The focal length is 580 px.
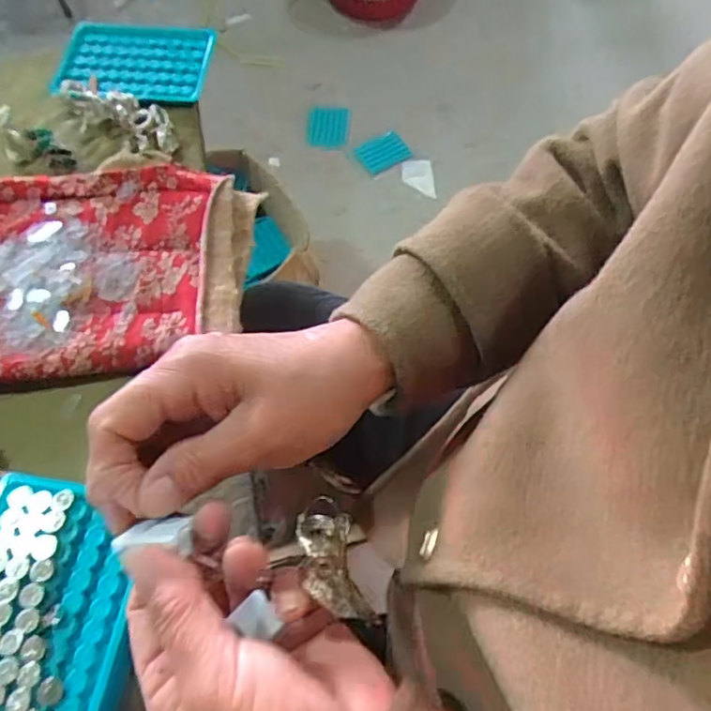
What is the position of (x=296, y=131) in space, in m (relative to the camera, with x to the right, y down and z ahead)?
(-0.145, -0.552, 1.439)

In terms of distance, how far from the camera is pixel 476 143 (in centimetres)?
154.0

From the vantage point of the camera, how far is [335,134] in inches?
58.08

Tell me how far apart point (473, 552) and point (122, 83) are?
486mm

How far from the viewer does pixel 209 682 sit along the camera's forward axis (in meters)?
0.194

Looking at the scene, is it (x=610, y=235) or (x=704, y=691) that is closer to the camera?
(x=704, y=691)

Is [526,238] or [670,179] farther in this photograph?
[526,238]

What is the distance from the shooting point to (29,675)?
283 millimetres

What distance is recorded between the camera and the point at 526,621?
0.194 m

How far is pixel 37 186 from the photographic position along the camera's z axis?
0.432 meters

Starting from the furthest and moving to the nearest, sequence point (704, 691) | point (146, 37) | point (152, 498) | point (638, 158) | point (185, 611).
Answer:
point (146, 37) → point (638, 158) → point (152, 498) → point (185, 611) → point (704, 691)

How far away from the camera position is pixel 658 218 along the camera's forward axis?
0.601 ft

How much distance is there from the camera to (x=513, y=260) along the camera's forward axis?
0.910 feet

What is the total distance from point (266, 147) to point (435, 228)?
1.282 metres

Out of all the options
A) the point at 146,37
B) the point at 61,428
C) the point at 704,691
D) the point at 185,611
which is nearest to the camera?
the point at 704,691

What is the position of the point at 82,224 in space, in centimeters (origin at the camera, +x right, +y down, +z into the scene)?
(-19.6, -9.4, 41.9)

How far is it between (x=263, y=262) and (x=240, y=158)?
0.178m

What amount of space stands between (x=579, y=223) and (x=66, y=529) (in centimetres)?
31.5

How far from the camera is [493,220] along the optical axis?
27.9 centimetres

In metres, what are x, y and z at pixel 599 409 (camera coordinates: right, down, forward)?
(0.087, 0.019, 0.207)

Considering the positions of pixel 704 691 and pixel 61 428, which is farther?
pixel 61 428

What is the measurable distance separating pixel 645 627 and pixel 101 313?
35.6cm

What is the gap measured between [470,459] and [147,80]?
0.449 m
